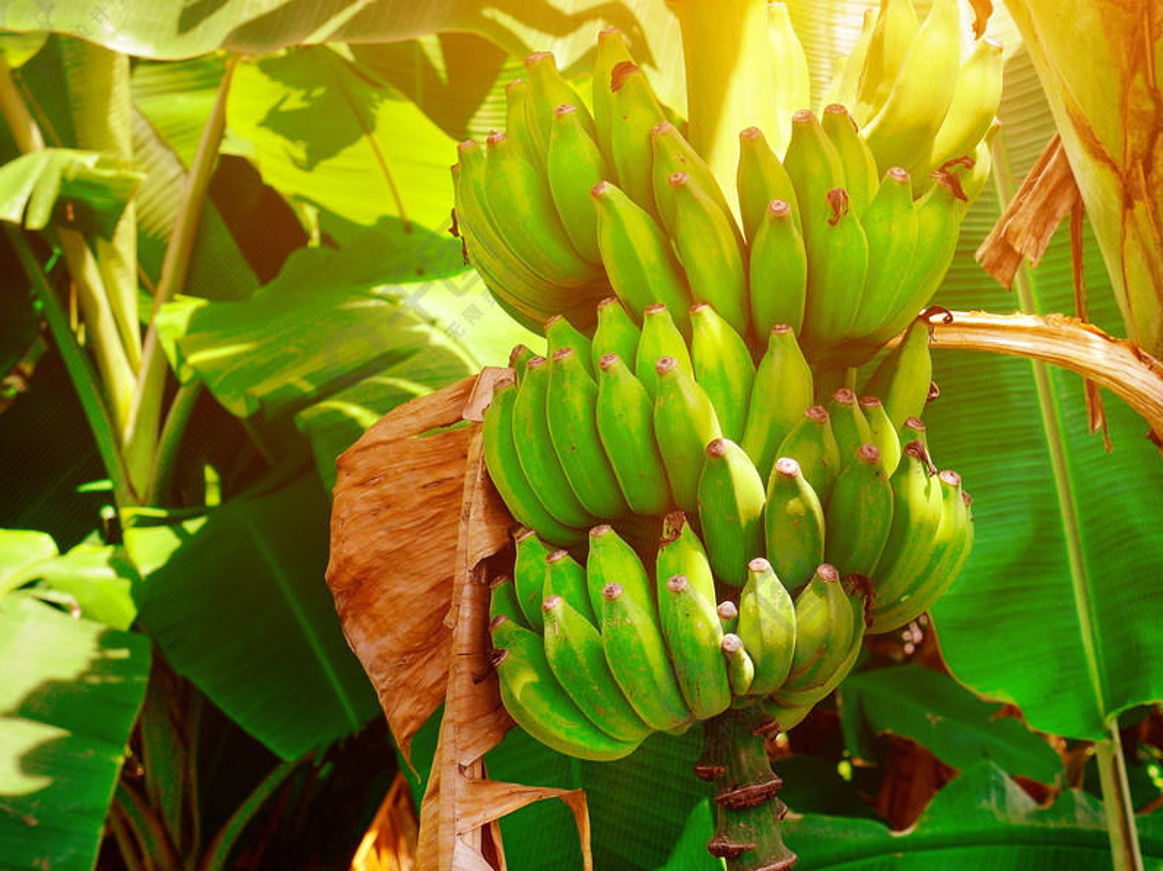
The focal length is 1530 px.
In terms of distance to the camera, between the banana bunch at pixel column 781, row 209 and the dried brown leaf at pixel column 403, row 549 the larger belongs to the dried brown leaf.
The depth of the green banana at pixel column 920, row 88 is 103.0 centimetres.
The actual distance between the dried brown leaf at pixel column 403, row 549 and the surface at column 517, row 626 is close to 14.6 centimetres.
